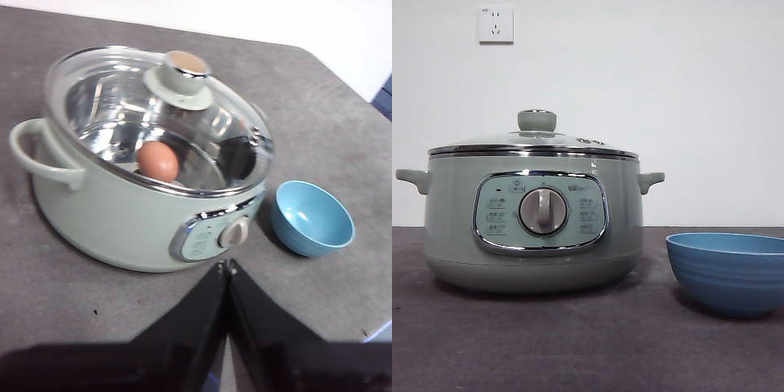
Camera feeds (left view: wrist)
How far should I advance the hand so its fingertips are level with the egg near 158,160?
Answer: The egg near 158,160 is 11.5 inches ahead.
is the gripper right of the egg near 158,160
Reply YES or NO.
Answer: YES
